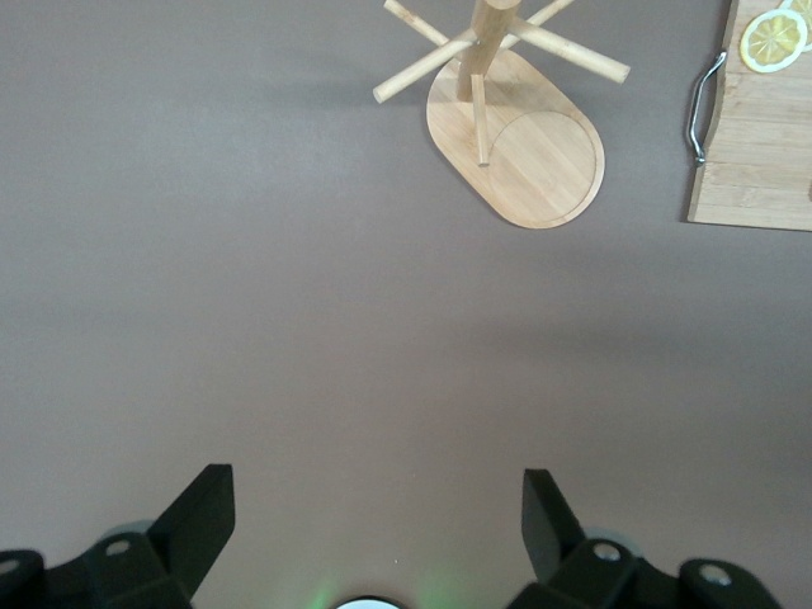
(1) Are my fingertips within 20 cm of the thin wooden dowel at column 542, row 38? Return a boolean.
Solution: false
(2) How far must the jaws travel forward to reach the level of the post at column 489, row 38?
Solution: approx. 0.165 m
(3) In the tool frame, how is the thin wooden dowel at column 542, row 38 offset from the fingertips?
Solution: right by 0.088 m, up by 0.211 m and forward by 0.144 m
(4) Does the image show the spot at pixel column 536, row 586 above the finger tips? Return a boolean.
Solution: false
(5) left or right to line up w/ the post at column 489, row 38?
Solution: right
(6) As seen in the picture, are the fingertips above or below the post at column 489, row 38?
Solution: below
